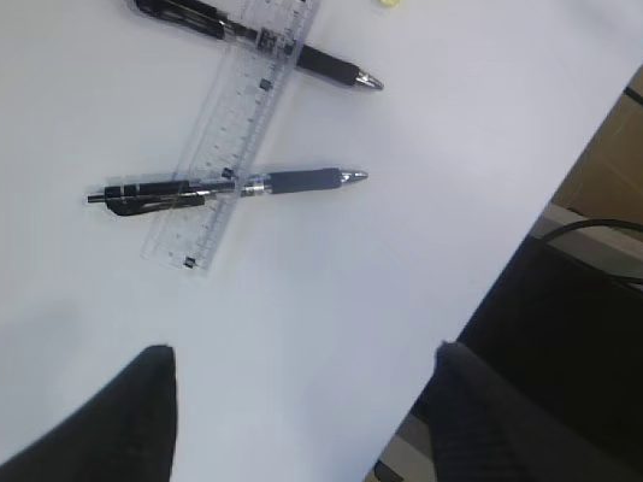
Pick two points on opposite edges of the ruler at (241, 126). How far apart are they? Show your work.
True size ≈ 3.4 cm
Edges: (204, 110), (262, 135)
Size in the image = √((262 - 204)² + (135 - 110)²) = 63 px
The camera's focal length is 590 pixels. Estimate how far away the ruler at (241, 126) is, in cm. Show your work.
Distance = focal length · true size / size in the image = 590 · 3.4 / 63 = 31.8 cm
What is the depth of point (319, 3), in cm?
32.4
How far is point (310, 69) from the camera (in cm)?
32.0
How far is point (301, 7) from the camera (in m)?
0.322
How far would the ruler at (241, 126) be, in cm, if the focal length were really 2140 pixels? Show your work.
Distance = focal length · true size / size in the image = 2140 · 3.4 / 63 = 115.5 cm
